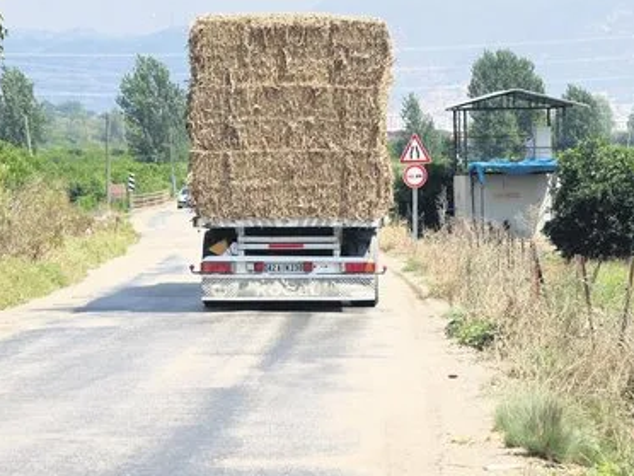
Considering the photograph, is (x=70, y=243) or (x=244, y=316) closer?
(x=244, y=316)

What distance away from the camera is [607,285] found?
77.7ft

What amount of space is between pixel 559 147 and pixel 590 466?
49.2 meters

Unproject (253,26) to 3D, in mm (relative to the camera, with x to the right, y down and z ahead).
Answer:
(-923, -3052, 22150)

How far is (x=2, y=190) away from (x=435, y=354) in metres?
20.8

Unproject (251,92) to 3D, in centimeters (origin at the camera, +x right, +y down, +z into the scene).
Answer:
(-95, -209, 2219)

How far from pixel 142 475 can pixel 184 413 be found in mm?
2806

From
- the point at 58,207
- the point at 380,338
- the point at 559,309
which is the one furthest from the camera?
the point at 58,207

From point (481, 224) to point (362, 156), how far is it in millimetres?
9439

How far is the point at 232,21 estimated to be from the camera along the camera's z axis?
72.9 ft

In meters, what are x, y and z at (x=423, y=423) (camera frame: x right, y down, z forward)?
(0.82, 1.43, 11.85)

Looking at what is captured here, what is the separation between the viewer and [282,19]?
22194 millimetres

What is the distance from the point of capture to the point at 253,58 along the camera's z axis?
22.2m

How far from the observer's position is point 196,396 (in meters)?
13.3

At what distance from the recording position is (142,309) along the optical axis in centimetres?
2381

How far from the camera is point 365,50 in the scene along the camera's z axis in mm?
22302

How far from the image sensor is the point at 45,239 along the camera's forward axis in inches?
1319

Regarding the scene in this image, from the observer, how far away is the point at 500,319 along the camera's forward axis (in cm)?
1809

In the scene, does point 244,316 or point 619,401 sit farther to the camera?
point 244,316

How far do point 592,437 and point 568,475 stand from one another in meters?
0.87

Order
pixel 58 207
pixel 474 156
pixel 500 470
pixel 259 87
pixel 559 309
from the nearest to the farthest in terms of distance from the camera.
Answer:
pixel 500 470
pixel 559 309
pixel 259 87
pixel 58 207
pixel 474 156

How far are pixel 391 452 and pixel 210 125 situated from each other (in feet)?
41.0

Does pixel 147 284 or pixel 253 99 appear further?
pixel 147 284
